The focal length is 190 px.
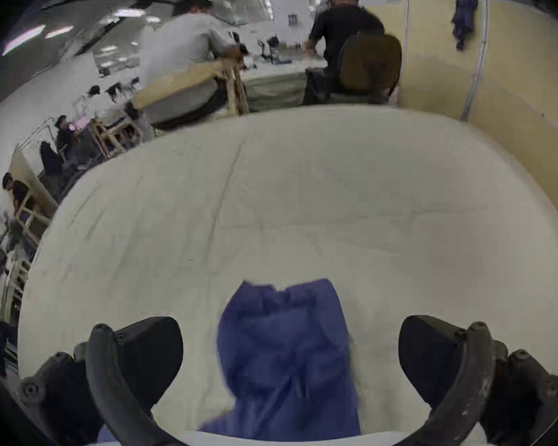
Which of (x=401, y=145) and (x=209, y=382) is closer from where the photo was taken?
(x=209, y=382)

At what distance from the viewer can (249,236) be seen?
26.0cm

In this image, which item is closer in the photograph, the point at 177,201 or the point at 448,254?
the point at 448,254

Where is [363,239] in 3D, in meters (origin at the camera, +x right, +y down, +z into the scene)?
(0.108, 0.021, 0.230)

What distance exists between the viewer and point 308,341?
15.7 centimetres

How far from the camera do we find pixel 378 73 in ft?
2.48

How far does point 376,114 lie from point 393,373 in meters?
0.66

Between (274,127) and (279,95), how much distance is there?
117.3cm

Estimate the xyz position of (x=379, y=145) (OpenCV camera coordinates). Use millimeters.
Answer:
(223, -175, 372)

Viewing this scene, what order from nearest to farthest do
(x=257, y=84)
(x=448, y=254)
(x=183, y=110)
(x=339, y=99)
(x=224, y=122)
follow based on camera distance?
(x=448, y=254)
(x=224, y=122)
(x=183, y=110)
(x=339, y=99)
(x=257, y=84)

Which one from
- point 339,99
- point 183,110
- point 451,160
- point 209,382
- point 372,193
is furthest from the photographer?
point 339,99

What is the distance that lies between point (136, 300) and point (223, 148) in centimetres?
37.6

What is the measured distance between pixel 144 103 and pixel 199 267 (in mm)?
859

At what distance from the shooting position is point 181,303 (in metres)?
0.21

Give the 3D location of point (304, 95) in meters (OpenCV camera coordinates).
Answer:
(0.194, -1.041, 1.343)

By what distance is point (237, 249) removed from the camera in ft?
0.82

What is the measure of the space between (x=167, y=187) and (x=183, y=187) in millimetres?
49

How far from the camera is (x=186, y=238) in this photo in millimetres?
274

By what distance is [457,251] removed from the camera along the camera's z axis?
18.9cm

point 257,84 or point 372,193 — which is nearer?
point 372,193

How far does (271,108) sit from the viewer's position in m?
1.44

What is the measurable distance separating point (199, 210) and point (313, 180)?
19.9cm

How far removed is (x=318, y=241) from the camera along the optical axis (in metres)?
0.24
